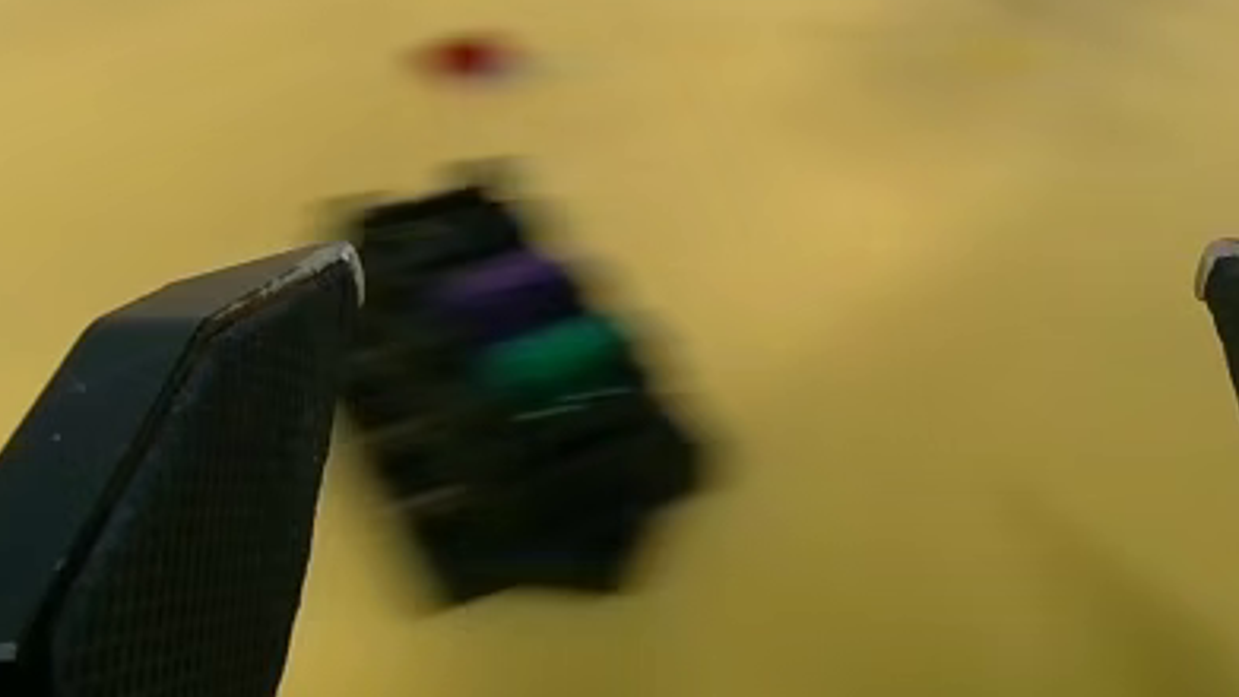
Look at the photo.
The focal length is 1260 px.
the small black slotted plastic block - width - 4.8 centimeters
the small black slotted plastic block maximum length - 7.4 centimeters
